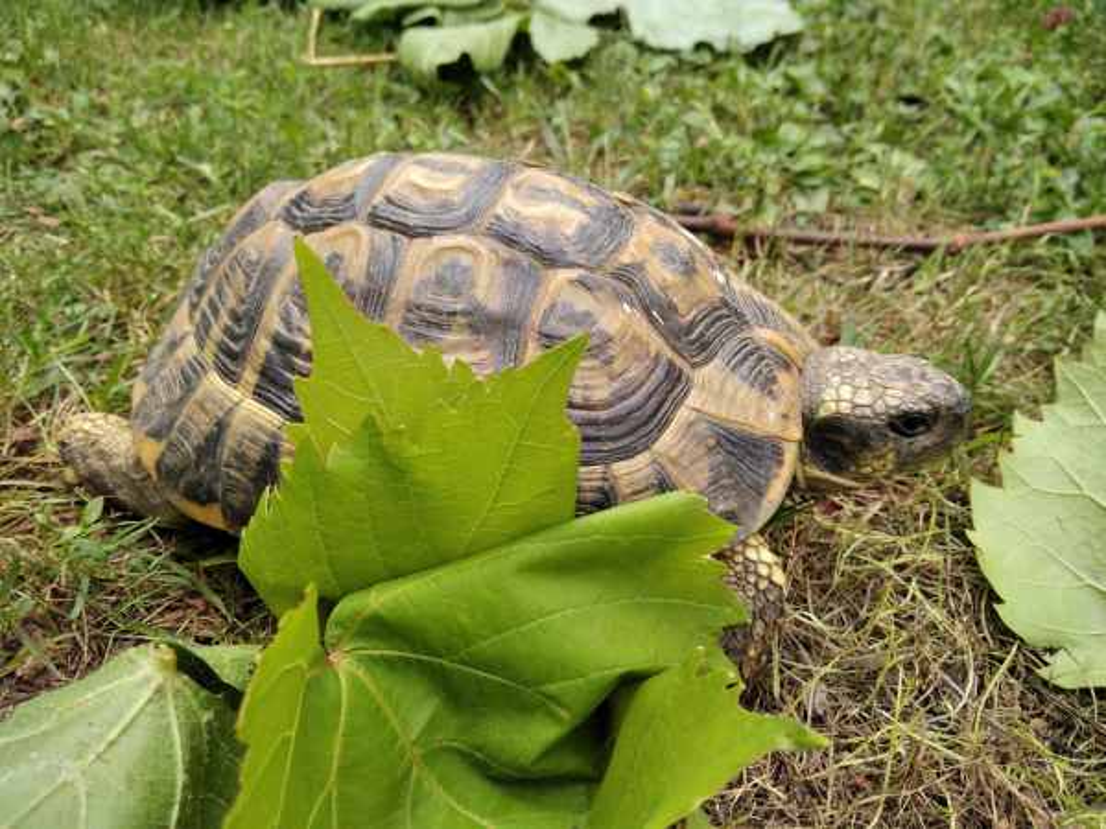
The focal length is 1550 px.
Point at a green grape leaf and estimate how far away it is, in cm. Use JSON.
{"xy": [406, 459], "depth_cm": 36.5}
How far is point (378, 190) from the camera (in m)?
0.484
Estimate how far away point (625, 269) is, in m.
0.476
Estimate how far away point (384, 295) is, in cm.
46.5
